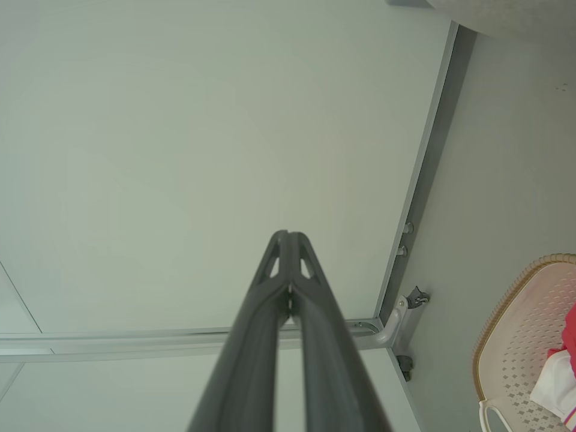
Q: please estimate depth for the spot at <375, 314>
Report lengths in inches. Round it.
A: Roughly 42 in.
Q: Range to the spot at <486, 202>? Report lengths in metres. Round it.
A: Roughly 0.64 m.
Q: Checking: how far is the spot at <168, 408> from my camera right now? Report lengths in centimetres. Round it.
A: Roughly 75 cm.
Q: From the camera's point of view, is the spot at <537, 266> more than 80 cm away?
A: Nope.
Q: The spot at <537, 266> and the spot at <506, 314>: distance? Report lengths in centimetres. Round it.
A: Roughly 10 cm.
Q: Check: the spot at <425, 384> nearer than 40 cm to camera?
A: Nope.
